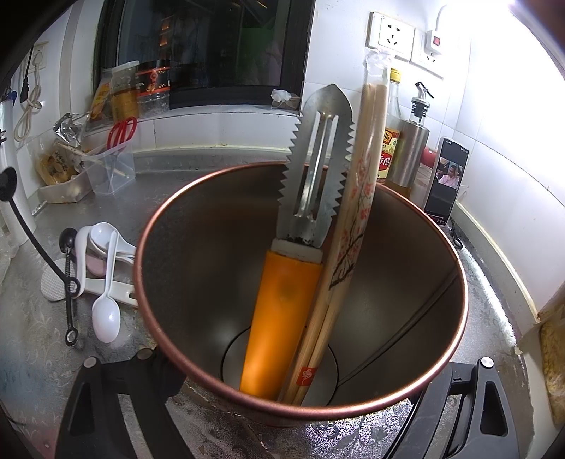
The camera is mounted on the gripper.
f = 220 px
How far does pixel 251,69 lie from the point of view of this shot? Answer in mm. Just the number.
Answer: 385
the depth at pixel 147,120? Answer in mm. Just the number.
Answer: 337
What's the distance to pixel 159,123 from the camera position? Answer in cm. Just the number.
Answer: 34.6
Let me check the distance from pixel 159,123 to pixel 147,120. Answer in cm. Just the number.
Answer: 3.7
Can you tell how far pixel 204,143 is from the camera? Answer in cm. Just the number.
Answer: 38.6
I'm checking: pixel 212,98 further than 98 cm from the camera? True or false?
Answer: false
